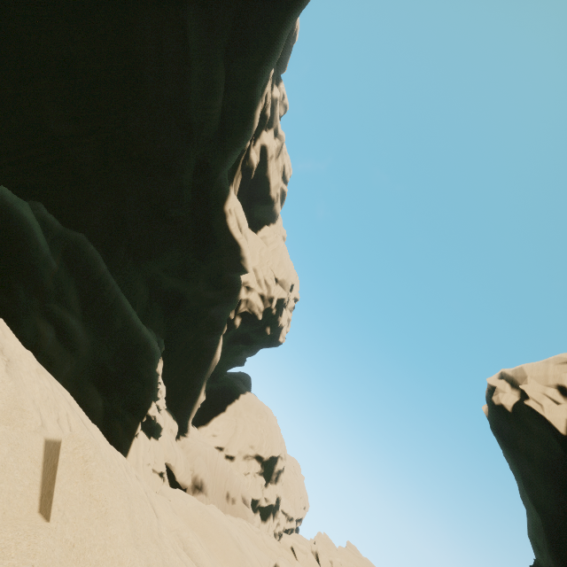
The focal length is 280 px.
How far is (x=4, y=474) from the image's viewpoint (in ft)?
4.02

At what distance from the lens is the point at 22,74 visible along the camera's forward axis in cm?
1119

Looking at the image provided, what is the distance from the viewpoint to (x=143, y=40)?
13898 millimetres

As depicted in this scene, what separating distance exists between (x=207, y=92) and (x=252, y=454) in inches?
1625

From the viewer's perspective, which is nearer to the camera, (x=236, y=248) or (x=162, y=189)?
(x=162, y=189)

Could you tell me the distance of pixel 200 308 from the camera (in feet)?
95.5

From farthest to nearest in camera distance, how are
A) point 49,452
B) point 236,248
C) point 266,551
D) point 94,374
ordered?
1. point 236,248
2. point 94,374
3. point 266,551
4. point 49,452

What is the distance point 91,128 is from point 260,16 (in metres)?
11.6

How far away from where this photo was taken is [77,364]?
13.1 m

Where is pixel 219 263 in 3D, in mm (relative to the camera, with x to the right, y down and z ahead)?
(-6227, -1932, 27484)

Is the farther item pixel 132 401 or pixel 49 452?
pixel 132 401

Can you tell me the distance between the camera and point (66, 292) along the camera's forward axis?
483 inches

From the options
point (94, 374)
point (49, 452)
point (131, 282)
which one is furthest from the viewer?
point (131, 282)

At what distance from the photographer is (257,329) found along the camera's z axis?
149 ft

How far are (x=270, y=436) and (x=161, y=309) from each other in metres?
29.0

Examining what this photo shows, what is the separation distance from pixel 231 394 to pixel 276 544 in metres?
30.9

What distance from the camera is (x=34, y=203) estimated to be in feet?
38.9

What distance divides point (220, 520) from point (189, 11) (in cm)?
2240

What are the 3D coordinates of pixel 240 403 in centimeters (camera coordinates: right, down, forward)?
(-670, 1871, 4419)

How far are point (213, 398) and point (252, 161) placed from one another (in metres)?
34.9

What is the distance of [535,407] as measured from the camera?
613 inches

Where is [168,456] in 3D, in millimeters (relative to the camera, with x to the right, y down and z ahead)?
(-8460, 12772, 20906)

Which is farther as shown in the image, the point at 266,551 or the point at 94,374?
the point at 94,374
